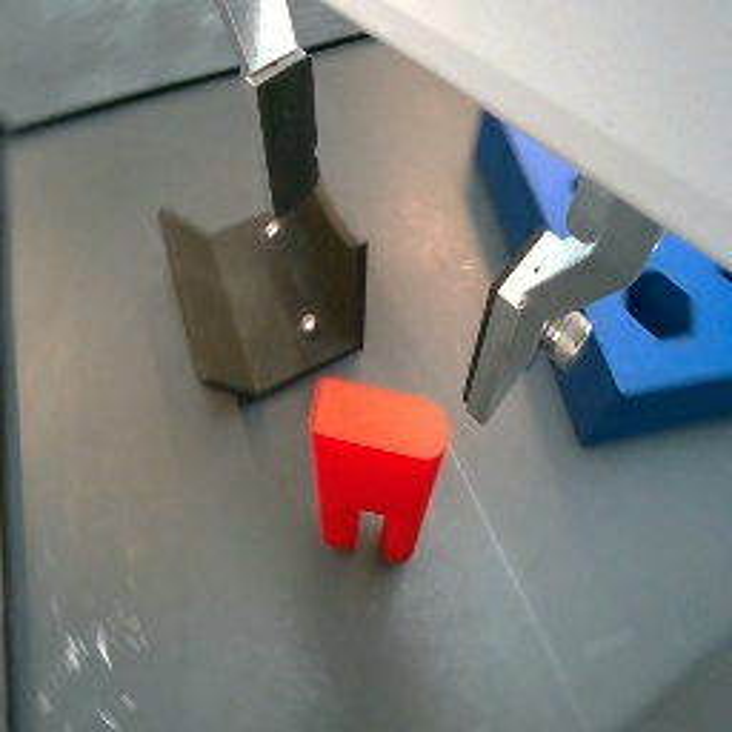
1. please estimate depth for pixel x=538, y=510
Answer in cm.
~26.3 cm
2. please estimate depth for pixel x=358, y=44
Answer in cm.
~48.2 cm
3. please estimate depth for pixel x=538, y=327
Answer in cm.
~11.6 cm
